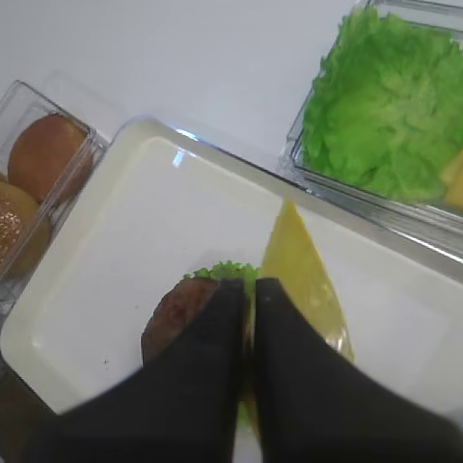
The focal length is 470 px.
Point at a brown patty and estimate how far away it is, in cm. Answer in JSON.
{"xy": [184, 301], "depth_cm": 34.4}
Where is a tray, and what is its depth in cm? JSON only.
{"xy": [169, 206], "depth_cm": 42.4}
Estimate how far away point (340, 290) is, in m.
0.34
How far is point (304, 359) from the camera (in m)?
0.08
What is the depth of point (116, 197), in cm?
45.0
